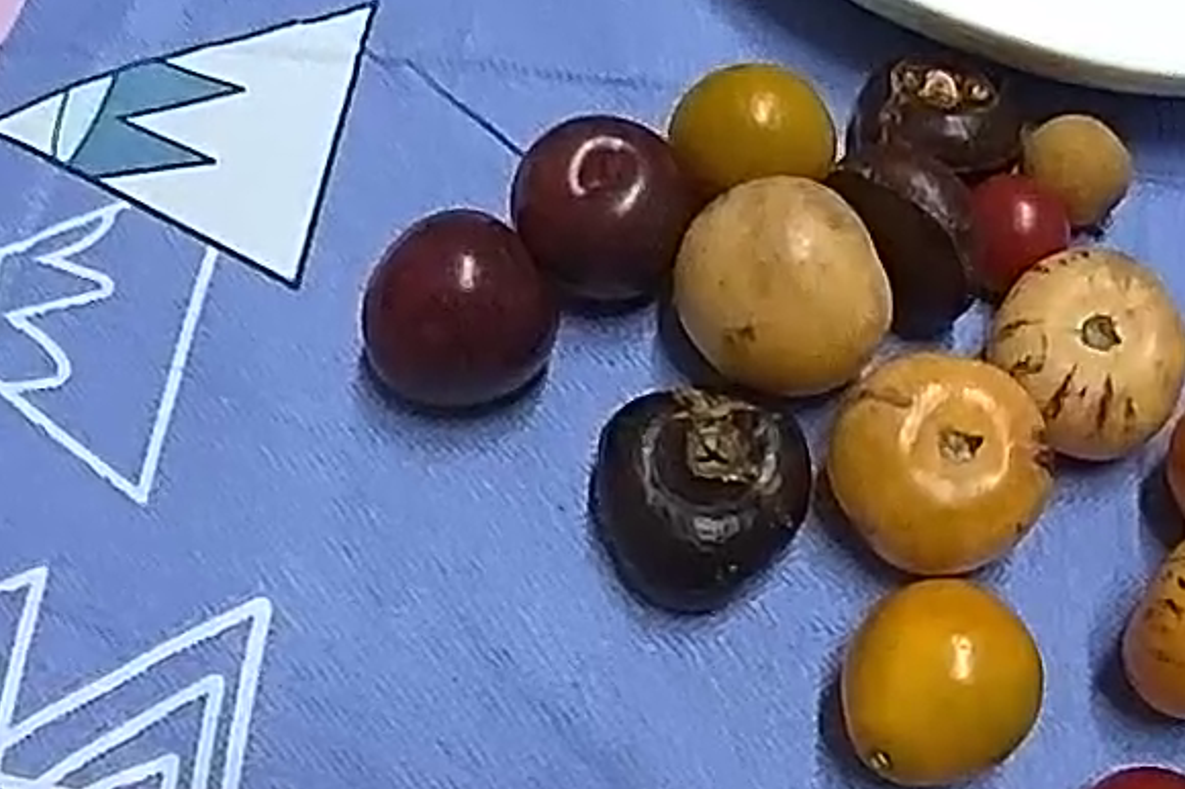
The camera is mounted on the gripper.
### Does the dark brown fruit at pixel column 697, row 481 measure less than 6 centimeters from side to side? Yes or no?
Yes.

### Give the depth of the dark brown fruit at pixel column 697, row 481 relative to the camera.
Roughly 24.3 centimeters.

